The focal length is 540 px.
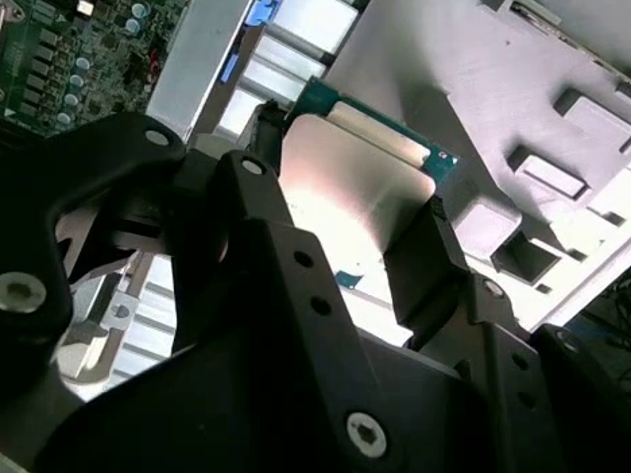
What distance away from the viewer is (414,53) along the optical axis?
332mm

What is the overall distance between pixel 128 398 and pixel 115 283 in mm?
205

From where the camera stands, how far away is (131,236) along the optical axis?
109 millimetres

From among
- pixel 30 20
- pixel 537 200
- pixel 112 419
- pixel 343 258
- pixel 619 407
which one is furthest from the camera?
pixel 537 200

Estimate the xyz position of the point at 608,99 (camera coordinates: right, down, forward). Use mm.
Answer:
(191, -90, 352)

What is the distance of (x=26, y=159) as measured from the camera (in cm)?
8.7

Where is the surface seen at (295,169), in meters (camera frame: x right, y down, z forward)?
(-0.006, -0.019, 0.152)

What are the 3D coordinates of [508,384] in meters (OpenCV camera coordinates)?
(0.033, 0.025, 0.093)

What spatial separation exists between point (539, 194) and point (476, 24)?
0.449 ft

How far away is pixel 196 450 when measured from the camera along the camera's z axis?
6.3cm

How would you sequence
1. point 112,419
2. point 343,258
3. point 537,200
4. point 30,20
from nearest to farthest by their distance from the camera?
point 112,419 → point 343,258 → point 30,20 → point 537,200

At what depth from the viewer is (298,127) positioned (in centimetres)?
15.1

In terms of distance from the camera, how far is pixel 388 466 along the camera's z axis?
0.214 ft

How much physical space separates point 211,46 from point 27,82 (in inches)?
8.24

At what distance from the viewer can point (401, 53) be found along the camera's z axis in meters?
0.332

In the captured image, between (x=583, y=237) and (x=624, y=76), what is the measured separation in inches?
5.25

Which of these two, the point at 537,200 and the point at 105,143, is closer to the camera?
the point at 105,143

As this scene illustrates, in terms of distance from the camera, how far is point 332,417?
66mm

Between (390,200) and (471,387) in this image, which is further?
(390,200)

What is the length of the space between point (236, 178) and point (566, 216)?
361 millimetres

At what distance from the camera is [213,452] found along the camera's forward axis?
0.064 m

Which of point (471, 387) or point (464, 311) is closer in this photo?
point (471, 387)

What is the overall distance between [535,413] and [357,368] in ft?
0.114
